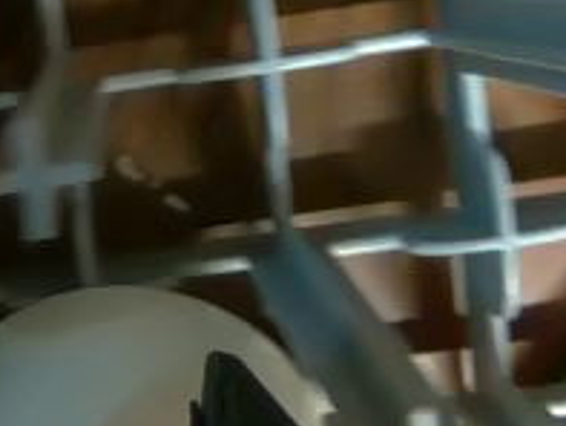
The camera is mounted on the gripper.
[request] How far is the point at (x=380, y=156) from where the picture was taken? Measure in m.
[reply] Along the camera's viewing axis, the point at (x=380, y=156) is 0.200 m out.
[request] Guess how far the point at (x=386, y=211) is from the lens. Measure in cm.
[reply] Seen from the camera, the point at (x=386, y=211) lies at a depth of 20.3 cm.
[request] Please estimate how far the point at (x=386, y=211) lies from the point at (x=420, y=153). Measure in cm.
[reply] The Euclidean distance from the point at (x=386, y=211) to the point at (x=420, y=153) measures 1.4 cm.
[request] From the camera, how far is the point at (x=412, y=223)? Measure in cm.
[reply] The z-distance from the camera to the point at (x=412, y=223) is 19.4 cm.
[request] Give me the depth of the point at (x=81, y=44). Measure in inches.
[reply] The estimated depth of the point at (x=81, y=44) from the camera is 7.1 in.
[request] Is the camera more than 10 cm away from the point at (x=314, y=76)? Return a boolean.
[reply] True
